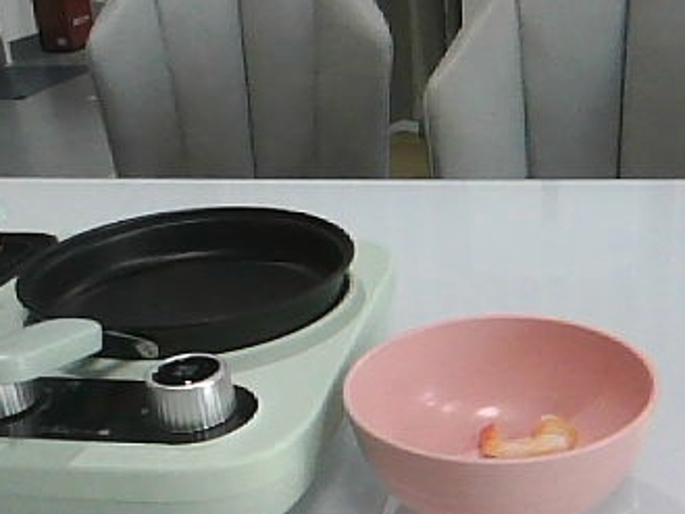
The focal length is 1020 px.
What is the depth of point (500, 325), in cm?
48.8
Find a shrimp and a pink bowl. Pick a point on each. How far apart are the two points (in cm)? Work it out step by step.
Shrimp: at (554, 435), depth ≈ 44.8 cm
Pink bowl: at (421, 394), depth ≈ 47.1 cm
Difference in the image plane ≈ 6.2 cm
Depth difference = 47.1 - 44.8 = 2.3 cm
Total distance = sqrt(difference in the image plane^2 + depth difference^2) = sqrt(6.2^2 + 2.3^2) = 6.6 cm
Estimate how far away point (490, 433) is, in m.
0.468
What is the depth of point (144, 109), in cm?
168.2
